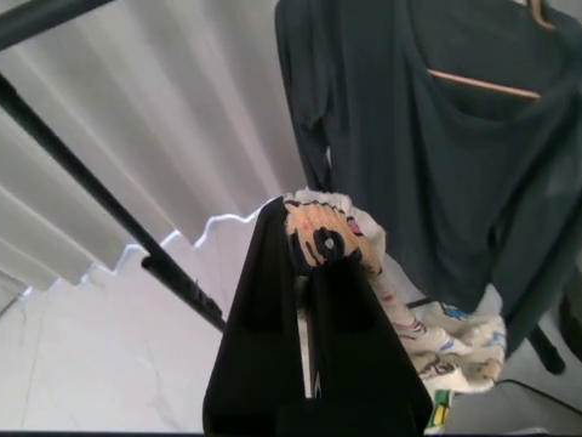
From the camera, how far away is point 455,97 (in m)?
0.470

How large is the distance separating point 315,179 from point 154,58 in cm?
56.3

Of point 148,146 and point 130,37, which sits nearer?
point 130,37

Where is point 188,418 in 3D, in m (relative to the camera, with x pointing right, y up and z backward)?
(-0.318, -0.621, -1.186)

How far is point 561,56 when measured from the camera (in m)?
0.371

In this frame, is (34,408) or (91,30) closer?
(91,30)

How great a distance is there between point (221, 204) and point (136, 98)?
541 millimetres

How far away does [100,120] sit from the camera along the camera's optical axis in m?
1.078

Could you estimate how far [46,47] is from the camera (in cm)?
89.1

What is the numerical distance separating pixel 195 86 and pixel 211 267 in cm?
68.1

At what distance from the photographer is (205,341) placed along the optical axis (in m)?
1.312

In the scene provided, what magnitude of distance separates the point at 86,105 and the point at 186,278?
646 millimetres

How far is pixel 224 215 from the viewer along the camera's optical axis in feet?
5.120

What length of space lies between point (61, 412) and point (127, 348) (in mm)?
302

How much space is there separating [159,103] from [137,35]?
202 mm

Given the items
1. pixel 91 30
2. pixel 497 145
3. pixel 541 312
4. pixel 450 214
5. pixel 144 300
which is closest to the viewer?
pixel 497 145

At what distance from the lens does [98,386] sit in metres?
1.301

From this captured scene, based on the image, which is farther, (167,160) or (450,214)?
(167,160)

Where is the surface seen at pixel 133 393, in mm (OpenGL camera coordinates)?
(-524, -588, -1263)

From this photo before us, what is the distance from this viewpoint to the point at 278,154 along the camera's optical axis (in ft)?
4.410

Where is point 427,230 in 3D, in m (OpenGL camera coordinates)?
(0.240, -0.021, -0.713)

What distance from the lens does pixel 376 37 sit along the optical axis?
456 millimetres

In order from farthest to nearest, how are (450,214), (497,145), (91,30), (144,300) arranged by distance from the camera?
(144,300)
(91,30)
(450,214)
(497,145)
